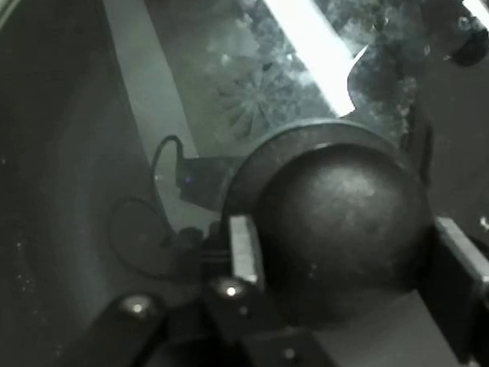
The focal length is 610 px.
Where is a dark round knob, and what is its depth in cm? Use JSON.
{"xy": [344, 208], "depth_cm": 15.5}
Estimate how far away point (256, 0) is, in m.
0.220
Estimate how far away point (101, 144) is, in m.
0.223
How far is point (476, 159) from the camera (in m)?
0.219
